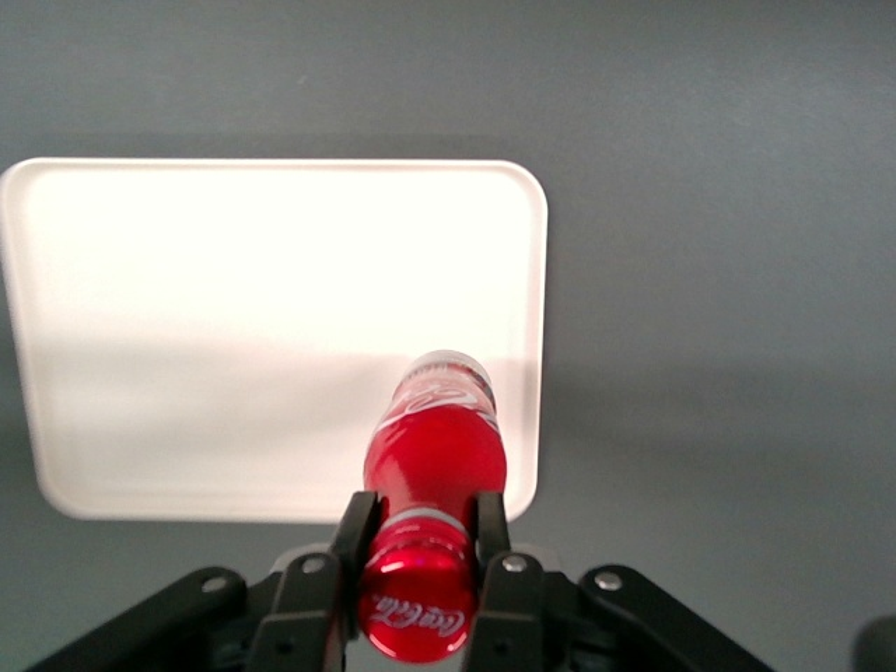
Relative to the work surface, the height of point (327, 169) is 0.0 cm.
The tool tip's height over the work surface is 24.4 cm.
